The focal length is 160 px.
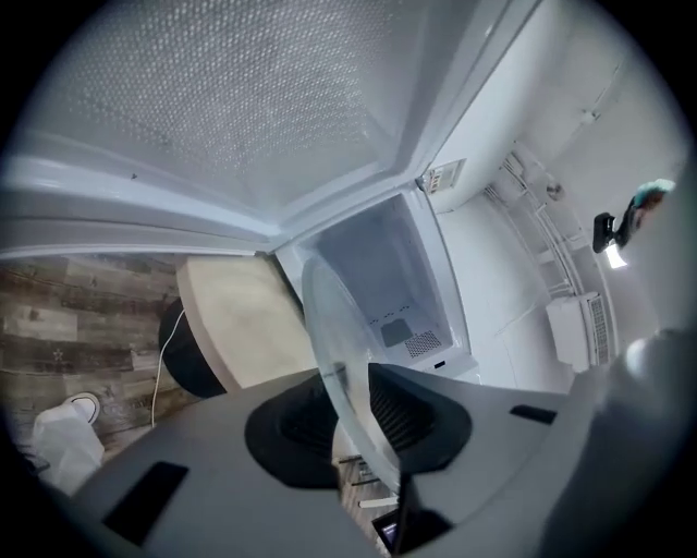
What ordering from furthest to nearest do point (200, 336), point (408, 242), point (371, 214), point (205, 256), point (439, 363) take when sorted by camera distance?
point (371, 214) > point (408, 242) > point (439, 363) > point (205, 256) > point (200, 336)

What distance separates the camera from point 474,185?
1589 mm

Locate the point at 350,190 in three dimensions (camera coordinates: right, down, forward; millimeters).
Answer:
(0, -100, 165)

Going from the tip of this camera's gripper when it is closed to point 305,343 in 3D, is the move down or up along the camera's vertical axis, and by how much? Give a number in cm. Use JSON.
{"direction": "down", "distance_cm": 3.7}

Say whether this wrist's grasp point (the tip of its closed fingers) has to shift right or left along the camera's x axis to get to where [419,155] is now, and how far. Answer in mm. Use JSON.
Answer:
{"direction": "right", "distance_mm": 59}

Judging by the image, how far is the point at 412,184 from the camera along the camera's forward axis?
202 mm

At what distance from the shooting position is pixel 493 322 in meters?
1.587

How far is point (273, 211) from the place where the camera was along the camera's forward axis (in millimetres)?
149

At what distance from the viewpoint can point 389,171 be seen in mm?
156

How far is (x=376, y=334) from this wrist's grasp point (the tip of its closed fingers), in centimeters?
33.9

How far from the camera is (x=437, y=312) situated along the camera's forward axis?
296 mm

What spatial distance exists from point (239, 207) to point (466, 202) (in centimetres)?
270.3

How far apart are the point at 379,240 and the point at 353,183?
31.3 cm

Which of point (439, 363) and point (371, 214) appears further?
point (371, 214)

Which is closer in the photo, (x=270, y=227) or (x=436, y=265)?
(x=270, y=227)

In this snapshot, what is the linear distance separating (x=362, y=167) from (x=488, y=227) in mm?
2548

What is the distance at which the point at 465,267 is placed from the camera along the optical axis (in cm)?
178.2

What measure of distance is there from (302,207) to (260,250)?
8.0cm

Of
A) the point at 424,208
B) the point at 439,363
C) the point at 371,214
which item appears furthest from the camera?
the point at 371,214

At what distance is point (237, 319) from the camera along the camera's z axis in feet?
0.473

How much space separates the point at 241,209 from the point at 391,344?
0.372m

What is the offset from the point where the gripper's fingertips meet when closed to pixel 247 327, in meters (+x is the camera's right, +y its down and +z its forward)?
(-0.114, -0.007, 0.042)

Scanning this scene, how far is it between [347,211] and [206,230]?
0.160 m

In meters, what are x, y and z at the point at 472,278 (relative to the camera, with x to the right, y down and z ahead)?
(1.482, -0.052, 1.742)

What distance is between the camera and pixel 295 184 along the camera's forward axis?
12.9cm

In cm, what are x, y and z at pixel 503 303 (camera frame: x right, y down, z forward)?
(189.1, 25.7, 159.1)

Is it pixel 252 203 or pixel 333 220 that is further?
pixel 333 220
